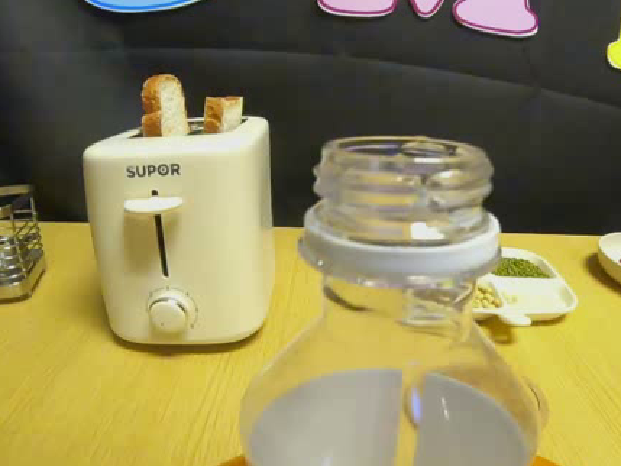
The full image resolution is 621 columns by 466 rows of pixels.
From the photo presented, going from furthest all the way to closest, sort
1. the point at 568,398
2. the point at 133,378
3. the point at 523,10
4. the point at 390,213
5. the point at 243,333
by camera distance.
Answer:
the point at 523,10, the point at 243,333, the point at 133,378, the point at 568,398, the point at 390,213

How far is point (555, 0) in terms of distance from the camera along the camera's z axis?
0.620 metres

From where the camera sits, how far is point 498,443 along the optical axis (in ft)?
0.250

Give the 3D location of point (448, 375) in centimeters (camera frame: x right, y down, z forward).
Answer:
(2.4, 2.9, 7.9)

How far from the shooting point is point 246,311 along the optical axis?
34.0 centimetres

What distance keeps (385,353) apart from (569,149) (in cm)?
78.5

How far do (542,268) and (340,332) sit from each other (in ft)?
1.427

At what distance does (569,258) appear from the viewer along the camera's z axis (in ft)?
1.730

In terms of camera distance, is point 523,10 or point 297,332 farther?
point 523,10

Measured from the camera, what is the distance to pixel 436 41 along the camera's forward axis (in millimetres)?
633

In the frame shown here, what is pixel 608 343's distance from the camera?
326mm

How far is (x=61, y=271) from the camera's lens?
46.5cm

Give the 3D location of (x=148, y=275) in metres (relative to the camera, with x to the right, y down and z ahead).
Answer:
(-0.111, 0.032, 0.309)

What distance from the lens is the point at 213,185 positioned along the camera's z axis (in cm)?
29.2

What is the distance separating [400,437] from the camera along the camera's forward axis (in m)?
0.076

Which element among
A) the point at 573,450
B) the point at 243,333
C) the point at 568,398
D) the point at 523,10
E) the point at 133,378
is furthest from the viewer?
the point at 523,10

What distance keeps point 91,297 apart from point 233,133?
0.746ft

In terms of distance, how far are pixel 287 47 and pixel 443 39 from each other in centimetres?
23.0

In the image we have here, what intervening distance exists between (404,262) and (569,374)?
29.8cm

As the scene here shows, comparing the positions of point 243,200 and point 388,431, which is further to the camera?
point 243,200

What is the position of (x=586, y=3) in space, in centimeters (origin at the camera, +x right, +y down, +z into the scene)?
(45.1, -46.9, 62.5)
